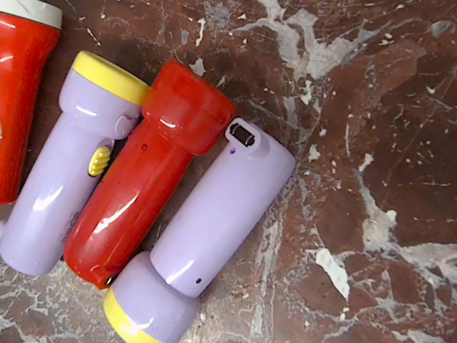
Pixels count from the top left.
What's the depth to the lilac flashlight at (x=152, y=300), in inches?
9
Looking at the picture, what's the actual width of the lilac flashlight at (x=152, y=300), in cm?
4
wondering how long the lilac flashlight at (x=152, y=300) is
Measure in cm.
12
